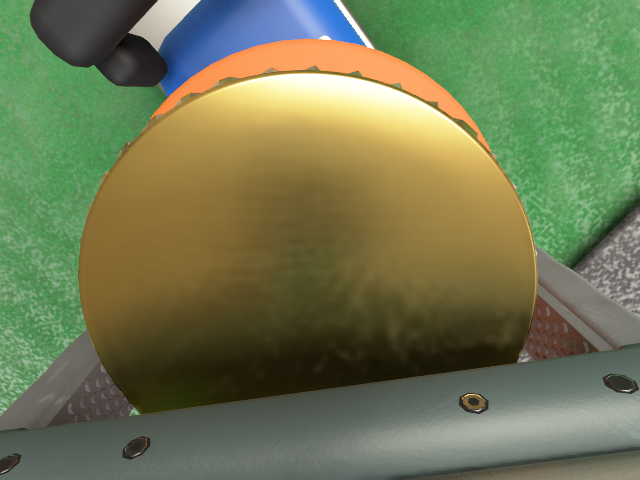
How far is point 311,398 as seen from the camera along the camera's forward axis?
0.247ft

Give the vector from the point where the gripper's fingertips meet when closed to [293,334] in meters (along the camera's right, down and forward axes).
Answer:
(-0.005, 0.014, -0.124)

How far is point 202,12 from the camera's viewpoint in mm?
234

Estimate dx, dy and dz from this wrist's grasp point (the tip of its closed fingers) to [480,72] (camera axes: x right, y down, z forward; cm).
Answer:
(11.9, -12.9, 9.0)

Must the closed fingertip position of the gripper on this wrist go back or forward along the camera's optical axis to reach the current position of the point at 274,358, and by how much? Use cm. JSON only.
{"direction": "back", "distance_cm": 12.2}

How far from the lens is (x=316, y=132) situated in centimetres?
7.0

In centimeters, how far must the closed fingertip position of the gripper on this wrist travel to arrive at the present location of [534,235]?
22.7

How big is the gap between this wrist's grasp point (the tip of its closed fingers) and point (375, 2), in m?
0.191

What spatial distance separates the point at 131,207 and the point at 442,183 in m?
0.057

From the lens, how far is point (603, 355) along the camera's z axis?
7.3 centimetres

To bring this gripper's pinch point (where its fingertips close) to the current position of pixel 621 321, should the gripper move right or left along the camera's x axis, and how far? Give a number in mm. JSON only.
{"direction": "right", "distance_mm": 73}

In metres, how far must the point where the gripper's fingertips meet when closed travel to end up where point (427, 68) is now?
0.178

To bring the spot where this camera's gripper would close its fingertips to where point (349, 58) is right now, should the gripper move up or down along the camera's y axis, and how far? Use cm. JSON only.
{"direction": "up", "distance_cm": 4.7}

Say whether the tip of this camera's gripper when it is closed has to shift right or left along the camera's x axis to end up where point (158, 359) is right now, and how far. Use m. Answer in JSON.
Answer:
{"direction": "left", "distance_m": 0.034}

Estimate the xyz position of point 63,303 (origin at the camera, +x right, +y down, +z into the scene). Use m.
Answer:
(-0.232, 0.058, 0.367)

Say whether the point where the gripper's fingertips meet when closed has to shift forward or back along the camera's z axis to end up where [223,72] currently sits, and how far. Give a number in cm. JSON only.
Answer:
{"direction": "back", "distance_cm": 11.4}

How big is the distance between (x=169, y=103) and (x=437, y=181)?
66 mm

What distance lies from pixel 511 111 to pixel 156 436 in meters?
0.322

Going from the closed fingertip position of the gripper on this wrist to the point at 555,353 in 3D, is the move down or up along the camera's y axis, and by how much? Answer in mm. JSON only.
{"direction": "down", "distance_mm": 25}

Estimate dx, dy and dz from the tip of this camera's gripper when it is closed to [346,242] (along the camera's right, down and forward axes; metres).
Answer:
(0.006, -0.005, -0.131)
